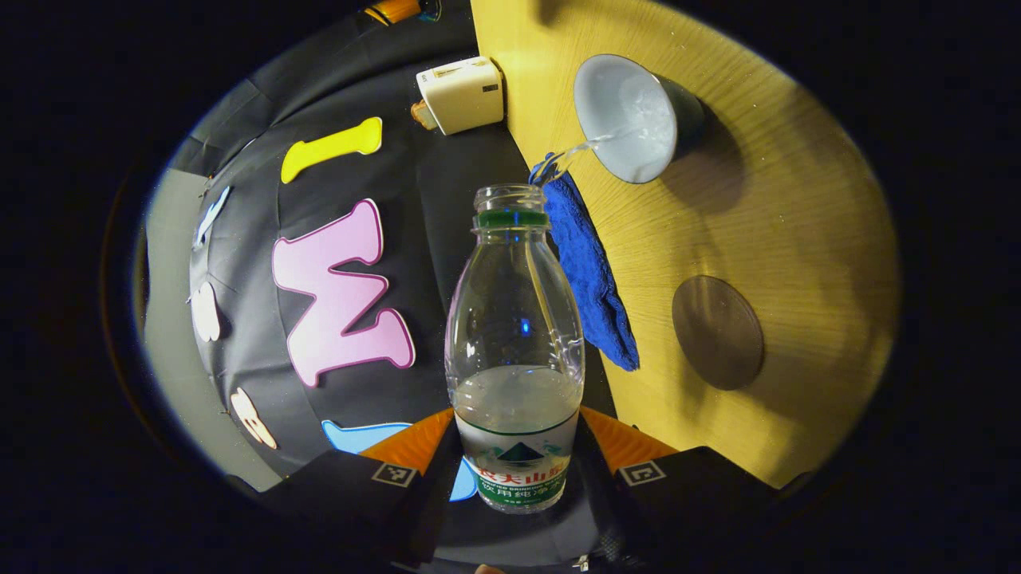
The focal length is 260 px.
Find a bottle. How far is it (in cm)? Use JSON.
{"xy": [515, 344], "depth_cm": 9.1}
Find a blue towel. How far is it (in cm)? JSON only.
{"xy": [583, 256], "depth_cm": 35.0}
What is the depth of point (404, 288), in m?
0.423
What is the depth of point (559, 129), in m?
0.274
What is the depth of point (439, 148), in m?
0.470
